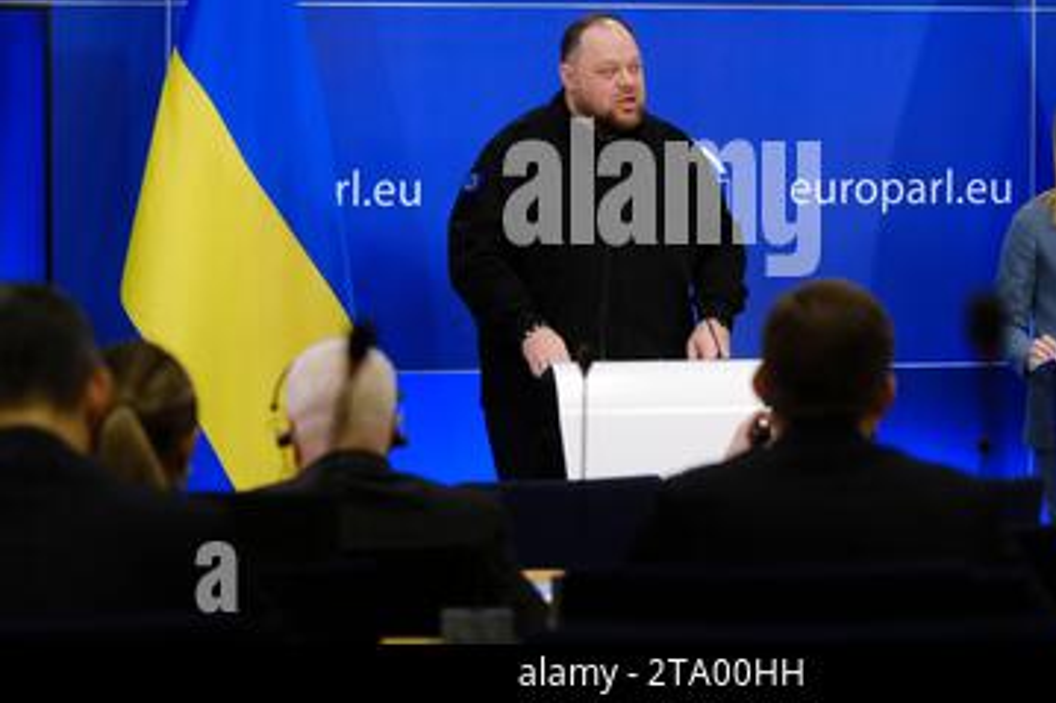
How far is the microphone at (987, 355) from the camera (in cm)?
627.8
